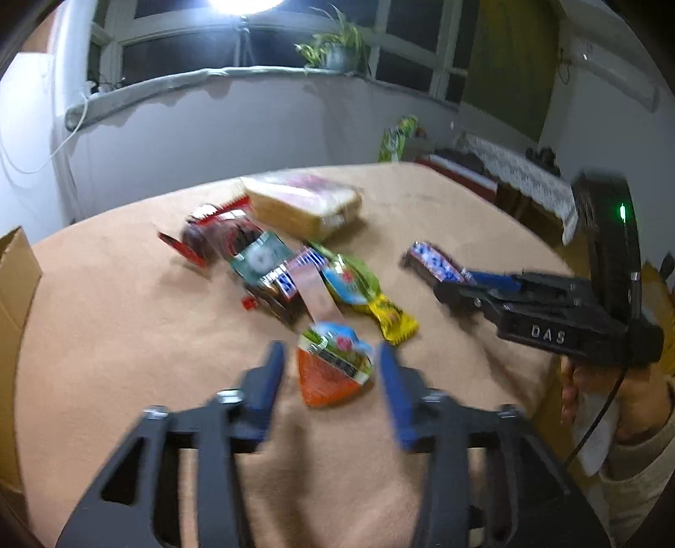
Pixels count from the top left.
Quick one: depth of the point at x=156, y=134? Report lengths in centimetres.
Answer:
48.9 centimetres
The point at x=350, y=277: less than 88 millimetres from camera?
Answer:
No
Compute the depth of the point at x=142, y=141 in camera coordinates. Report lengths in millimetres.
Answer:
476 millimetres
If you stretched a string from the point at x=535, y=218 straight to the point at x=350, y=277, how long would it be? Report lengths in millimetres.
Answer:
1682 millimetres
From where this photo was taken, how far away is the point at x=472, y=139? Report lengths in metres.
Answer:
1.042 metres
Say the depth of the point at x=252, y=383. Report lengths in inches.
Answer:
3.1 inches
